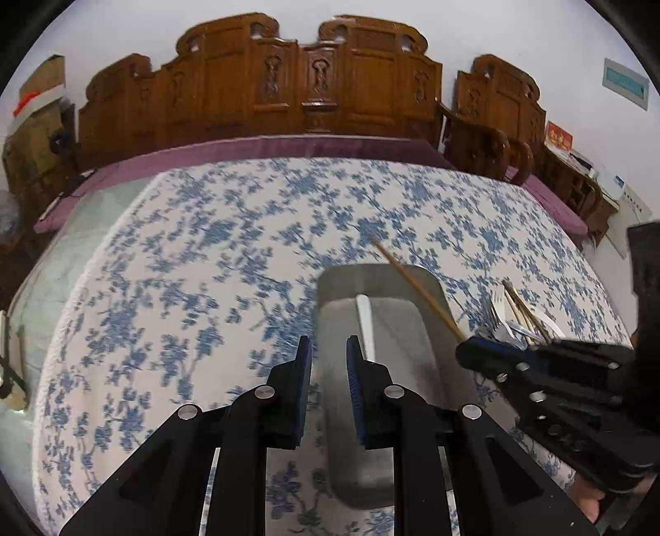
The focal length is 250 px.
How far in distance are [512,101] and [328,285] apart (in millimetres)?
1585

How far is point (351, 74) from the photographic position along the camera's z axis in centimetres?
87.2

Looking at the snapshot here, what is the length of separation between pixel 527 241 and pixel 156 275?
65.4 cm

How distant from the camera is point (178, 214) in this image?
37.9 cm

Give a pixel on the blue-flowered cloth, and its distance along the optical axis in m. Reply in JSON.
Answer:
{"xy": [206, 256], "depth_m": 0.314}

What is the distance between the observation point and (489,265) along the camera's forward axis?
1.108 ft

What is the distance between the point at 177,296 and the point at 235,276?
0.257ft

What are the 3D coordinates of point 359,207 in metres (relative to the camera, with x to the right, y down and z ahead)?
(0.049, -0.121, 0.407)

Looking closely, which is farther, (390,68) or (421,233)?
(390,68)

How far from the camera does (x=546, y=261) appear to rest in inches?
14.29

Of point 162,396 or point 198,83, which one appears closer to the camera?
point 162,396

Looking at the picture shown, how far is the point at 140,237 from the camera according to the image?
337 mm

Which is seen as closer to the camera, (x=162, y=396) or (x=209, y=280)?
(x=162, y=396)

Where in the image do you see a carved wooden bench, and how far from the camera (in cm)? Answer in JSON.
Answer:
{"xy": [309, 82], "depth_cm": 88.6}

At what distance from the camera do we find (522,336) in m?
0.255

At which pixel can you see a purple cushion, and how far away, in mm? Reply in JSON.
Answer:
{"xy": [264, 149], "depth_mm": 868}

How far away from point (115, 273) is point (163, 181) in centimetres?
29.2

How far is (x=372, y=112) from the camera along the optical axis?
98.3cm

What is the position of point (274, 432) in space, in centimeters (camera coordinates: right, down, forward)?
(-1.6, 4.5, 6.4)

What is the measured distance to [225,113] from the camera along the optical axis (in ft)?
3.043

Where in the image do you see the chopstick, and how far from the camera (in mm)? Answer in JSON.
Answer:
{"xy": [417, 287], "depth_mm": 246}
